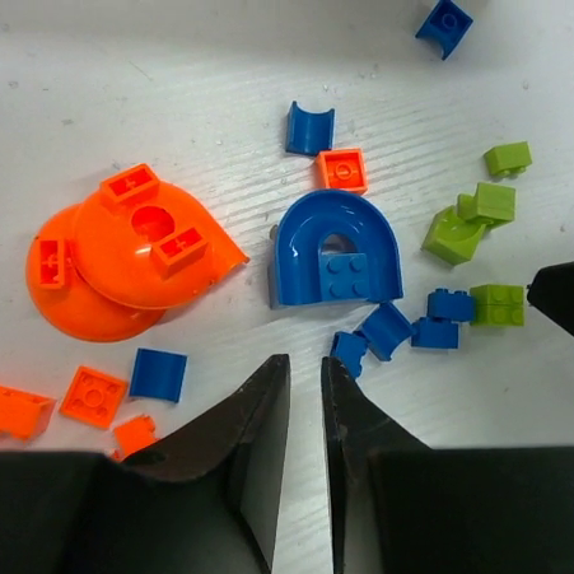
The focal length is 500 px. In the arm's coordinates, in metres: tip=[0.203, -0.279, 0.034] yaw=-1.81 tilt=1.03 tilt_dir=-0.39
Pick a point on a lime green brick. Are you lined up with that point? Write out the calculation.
Lime green brick: pixel (504, 159)
Spot straight below the gripper: (294, 368)
Gap right in the image ~ 0.084 m
Gap up in the image ~ 0.082 m
Image right, in the arm's axes = (cos(yaw), sin(yaw)) = (cos(-1.81), sin(-1.81)) = (-0.237, -0.972)
Image up, in the arm's axes = (-sin(yaw), cos(yaw)) = (0.972, -0.237)
Move = gap right * image right + gap up * image up = 0.084 * (-0.237, -0.972) + 0.082 * (0.972, -0.237) = (0.060, -0.101) m
Goal = tip + move = (0.203, -0.279) + (0.060, -0.101) = (0.263, -0.380) m
Distance to move = sqrt(0.060**2 + (-0.101)**2) = 0.117 m
Lined up (within 0.02 m)? 0.117 >= 0.02, so no
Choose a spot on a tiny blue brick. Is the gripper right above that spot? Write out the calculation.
Tiny blue brick: pixel (157, 378)
Spot straight below the gripper: (294, 368)
Gap right in the image ~ -0.047 m
Gap up in the image ~ -0.003 m
Image right, in the arm's axes = (cos(yaw), sin(yaw)) = (cos(-1.81), sin(-1.81)) = (-0.237, -0.972)
Image up, in the arm's axes = (-sin(yaw), cos(yaw)) = (0.972, -0.237)
Move = gap right * image right + gap up * image up = -0.047 * (-0.237, -0.972) + (-0.003) * (0.972, -0.237) = (0.008, 0.046) m
Goal = tip + move = (0.203, -0.279) + (0.008, 0.046) = (0.211, -0.233) m
Distance to move = sqrt(0.008**2 + 0.046**2) = 0.047 m
Lined up (within 0.02 m)? 0.047 >= 0.02, so no
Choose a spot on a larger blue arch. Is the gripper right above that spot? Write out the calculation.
Larger blue arch: pixel (307, 274)
Spot straight below the gripper: (294, 368)
Gap right in the image ~ 0.002 m
Gap up in the image ~ 0.030 m
Image right, in the arm's axes = (cos(yaw), sin(yaw)) = (cos(-1.81), sin(-1.81)) = (-0.237, -0.972)
Image up, in the arm's axes = (-sin(yaw), cos(yaw)) = (0.972, -0.237)
Move = gap right * image right + gap up * image up = 0.002 * (-0.237, -0.972) + 0.030 * (0.972, -0.237) = (0.029, -0.009) m
Goal = tip + move = (0.203, -0.279) + (0.029, -0.009) = (0.232, -0.288) m
Distance to move = sqrt(0.029**2 + (-0.009)**2) = 0.030 m
Lined up (within 0.02 m)? 0.030 >= 0.02, so no
